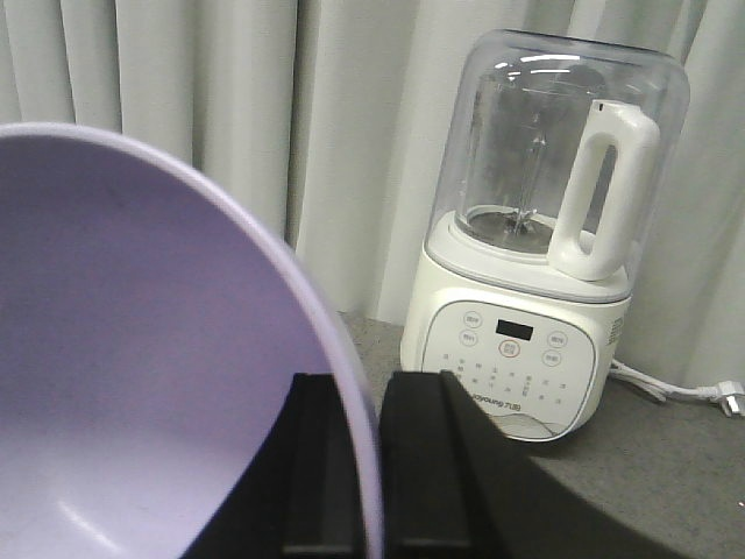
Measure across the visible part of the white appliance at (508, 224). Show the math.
Actual span ≈ 19.8 cm
Edges: (435, 205), (638, 259)
Span in pixels = sqrt((638 - 435)^2 + (259 - 205)^2) = 210 px
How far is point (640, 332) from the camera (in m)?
0.680
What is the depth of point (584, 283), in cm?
50.8
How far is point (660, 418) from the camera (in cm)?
63.2
